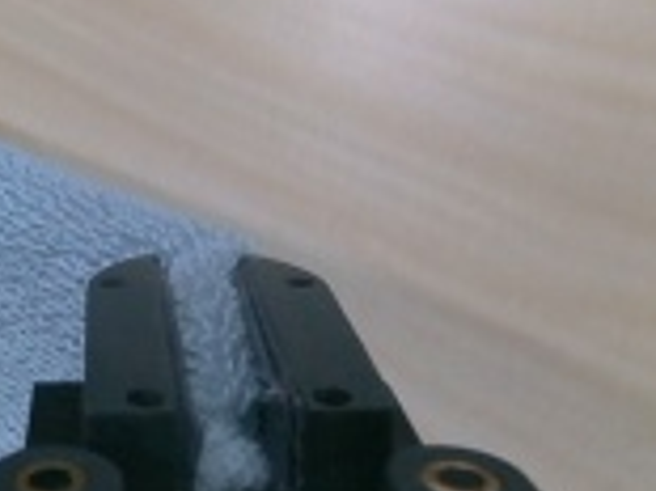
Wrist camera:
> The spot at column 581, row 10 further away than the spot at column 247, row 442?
Yep.
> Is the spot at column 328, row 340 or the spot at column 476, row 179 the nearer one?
Pretty sure it's the spot at column 328, row 340.
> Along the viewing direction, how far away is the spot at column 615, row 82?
Maybe 8.4 in.
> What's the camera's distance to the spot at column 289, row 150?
Looks like 8.2 in.
